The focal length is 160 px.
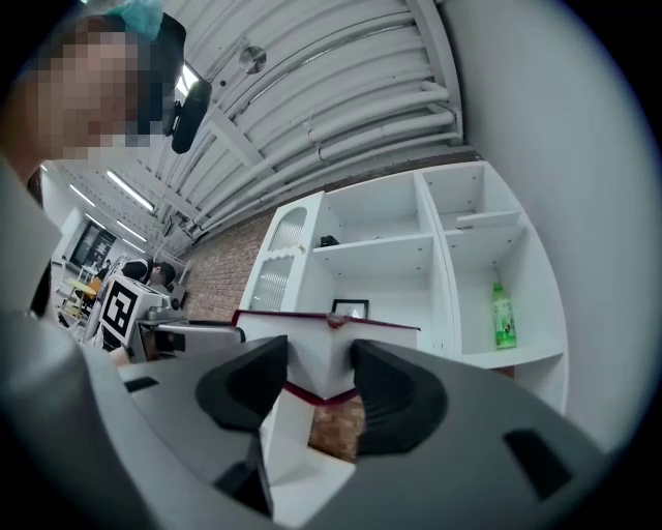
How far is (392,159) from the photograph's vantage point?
1051 mm

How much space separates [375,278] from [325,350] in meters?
0.59

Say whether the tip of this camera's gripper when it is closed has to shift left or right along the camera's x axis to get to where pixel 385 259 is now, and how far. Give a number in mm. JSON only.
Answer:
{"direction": "right", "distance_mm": 205}

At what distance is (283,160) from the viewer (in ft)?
4.72

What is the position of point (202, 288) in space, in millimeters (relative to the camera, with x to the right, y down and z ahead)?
(-1516, 300, 1608)

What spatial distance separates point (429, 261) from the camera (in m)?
0.44

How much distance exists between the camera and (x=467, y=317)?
0.41 metres

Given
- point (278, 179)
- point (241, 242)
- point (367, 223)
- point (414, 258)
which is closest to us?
point (414, 258)

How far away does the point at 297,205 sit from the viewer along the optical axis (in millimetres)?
727

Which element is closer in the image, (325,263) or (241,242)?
(325,263)

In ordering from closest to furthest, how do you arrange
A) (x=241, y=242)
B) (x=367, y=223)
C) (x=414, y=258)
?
(x=414, y=258), (x=367, y=223), (x=241, y=242)

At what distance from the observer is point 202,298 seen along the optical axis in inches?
58.72

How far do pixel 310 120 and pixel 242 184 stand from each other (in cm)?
89.3

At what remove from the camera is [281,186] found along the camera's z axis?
4.766 feet

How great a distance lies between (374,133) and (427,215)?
85.3 cm

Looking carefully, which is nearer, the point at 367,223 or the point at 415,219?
the point at 415,219

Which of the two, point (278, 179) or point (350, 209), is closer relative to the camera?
point (350, 209)

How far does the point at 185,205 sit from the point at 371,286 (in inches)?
127.22

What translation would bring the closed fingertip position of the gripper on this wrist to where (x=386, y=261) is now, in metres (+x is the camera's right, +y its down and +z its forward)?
(0.212, -0.061, 0.410)

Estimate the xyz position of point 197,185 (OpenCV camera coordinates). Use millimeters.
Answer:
(-1972, -1189, 1835)

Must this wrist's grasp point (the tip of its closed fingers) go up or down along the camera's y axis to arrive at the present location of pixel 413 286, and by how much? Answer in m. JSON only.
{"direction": "down", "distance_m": 0.033}

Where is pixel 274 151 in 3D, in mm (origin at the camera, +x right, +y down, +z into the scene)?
(-550, -1189, 1410)

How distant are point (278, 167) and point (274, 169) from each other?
0.06 m

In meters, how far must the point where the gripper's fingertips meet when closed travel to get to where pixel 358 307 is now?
0.53

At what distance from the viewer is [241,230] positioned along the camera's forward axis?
69.15 inches

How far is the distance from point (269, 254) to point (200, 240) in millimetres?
3195

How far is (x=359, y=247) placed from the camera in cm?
47.5
